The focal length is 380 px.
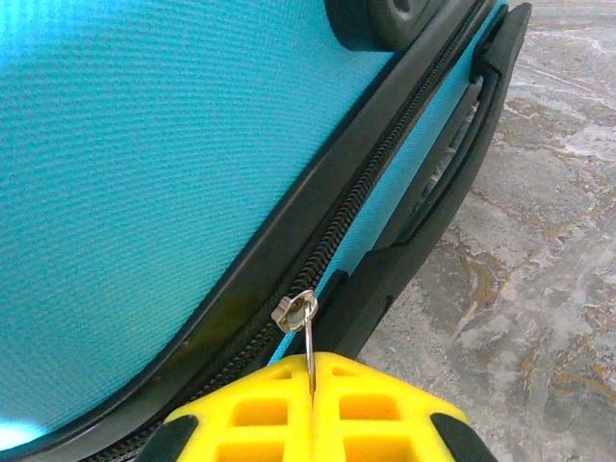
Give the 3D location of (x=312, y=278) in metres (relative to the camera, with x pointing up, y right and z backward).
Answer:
(-0.011, 0.001, -0.089)

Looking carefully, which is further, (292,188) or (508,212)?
(508,212)

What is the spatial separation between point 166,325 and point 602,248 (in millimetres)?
210

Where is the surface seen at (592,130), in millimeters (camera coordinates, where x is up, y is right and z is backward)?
(63, 175, -230)

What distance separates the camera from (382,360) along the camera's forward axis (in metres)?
0.181

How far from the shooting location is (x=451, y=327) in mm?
183

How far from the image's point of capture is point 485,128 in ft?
0.472

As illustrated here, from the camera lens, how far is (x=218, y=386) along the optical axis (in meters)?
0.080

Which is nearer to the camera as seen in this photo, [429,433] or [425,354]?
[429,433]

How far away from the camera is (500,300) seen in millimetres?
185

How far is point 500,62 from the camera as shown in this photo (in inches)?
6.24

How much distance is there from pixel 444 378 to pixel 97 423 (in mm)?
147

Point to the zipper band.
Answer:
[383, 161]

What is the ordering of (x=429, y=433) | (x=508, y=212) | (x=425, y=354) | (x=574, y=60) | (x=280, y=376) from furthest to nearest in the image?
1. (x=574, y=60)
2. (x=508, y=212)
3. (x=425, y=354)
4. (x=280, y=376)
5. (x=429, y=433)

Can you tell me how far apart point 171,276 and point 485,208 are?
0.196 m

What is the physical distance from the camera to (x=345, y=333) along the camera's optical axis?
0.104 m

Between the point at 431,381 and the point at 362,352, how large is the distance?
34 mm

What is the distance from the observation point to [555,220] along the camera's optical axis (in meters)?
0.202
